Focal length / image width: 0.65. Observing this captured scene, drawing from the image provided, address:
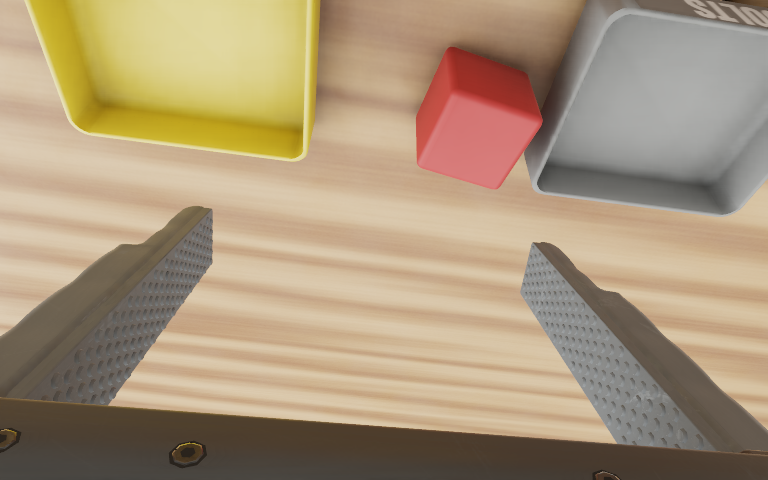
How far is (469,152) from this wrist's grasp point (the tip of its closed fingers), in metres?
0.09

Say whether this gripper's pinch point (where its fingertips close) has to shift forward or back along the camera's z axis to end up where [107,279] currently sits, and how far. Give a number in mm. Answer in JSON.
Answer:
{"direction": "back", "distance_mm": 76}

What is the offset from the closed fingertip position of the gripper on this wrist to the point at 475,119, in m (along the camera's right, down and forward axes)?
(0.049, -0.064, 0.039)

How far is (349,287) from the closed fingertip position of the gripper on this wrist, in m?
0.22

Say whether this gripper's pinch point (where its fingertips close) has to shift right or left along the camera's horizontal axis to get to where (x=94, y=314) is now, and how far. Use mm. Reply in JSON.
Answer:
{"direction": "left", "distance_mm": 62}

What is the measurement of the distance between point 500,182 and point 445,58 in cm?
7.2

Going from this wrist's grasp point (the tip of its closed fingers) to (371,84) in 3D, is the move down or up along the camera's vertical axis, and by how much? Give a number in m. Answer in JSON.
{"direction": "up", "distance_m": 0.094}

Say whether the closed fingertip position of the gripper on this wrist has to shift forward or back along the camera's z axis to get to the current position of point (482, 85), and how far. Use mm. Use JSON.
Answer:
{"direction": "forward", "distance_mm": 41}

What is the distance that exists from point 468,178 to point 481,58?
2.53 inches

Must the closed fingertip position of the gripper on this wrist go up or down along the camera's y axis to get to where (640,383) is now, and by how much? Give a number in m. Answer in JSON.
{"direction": "down", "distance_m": 0.030}

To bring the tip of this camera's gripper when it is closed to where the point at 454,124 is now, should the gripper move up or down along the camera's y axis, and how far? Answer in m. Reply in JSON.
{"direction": "up", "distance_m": 0.062}

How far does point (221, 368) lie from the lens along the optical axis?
1.750 ft

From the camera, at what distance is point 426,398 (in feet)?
1.86

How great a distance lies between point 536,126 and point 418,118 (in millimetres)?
71

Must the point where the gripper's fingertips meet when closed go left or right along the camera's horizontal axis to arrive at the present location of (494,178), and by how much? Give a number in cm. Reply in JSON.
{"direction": "right", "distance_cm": 6.4}

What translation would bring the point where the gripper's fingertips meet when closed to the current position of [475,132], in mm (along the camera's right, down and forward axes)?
(50, -59, 44)

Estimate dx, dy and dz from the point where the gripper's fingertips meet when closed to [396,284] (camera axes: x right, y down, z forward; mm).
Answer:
(15, 32, 214)

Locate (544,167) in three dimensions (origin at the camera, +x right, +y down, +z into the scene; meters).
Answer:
(0.100, -0.045, 0.315)

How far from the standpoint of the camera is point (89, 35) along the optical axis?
0.27m

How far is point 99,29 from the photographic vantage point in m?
0.27
